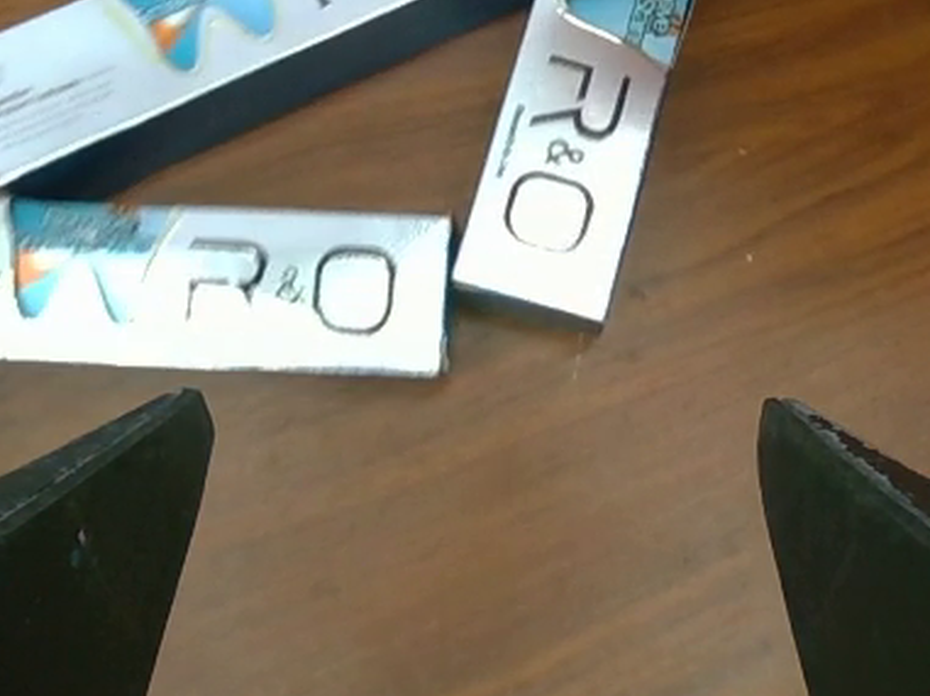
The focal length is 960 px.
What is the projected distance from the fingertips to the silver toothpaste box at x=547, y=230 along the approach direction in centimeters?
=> about 11.5 cm
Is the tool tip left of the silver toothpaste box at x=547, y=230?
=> yes
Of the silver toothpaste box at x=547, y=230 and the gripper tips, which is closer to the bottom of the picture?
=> the gripper tips
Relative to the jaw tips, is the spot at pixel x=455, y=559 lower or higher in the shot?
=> lower
